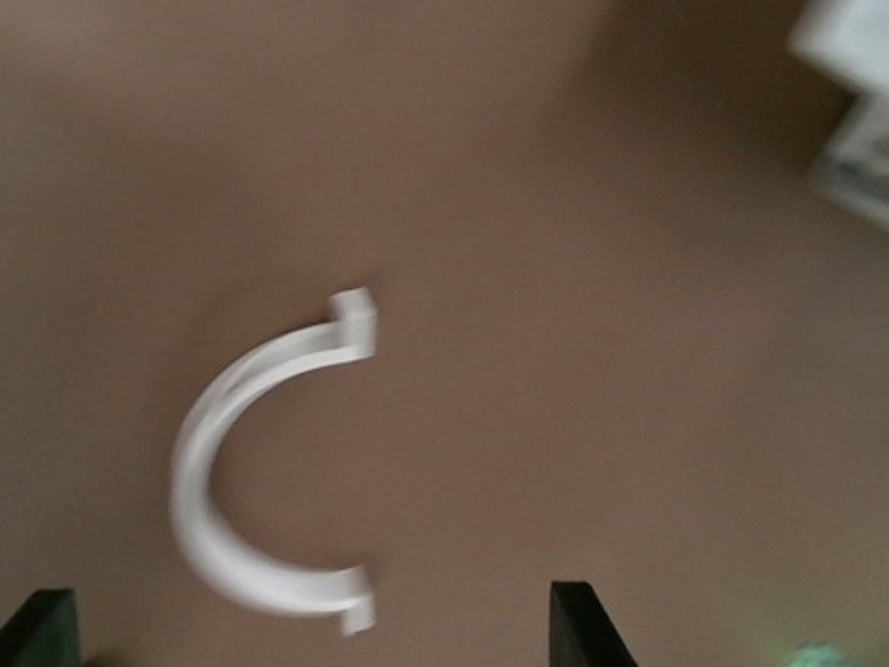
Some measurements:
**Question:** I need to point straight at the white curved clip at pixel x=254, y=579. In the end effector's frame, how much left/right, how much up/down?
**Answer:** 5.1 cm left, 10.9 cm down

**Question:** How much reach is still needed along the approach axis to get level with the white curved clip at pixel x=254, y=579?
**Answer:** Approx. 25.0 cm

